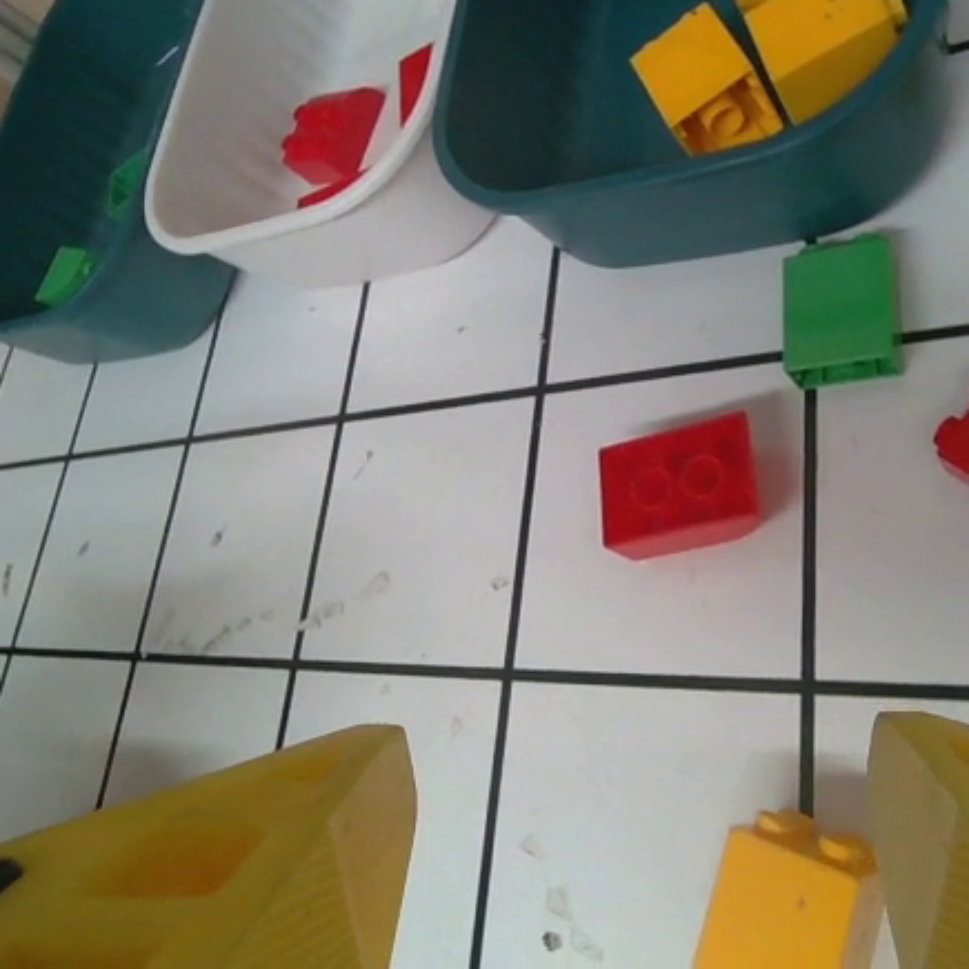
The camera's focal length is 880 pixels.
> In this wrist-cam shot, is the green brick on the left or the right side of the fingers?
right
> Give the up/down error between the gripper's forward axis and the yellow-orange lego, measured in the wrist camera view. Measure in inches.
down 4.0 inches
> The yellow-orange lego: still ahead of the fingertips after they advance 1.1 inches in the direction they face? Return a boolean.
true
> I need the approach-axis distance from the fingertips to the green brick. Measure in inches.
about 6.9 inches
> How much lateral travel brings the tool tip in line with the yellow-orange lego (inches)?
right 1.4 inches
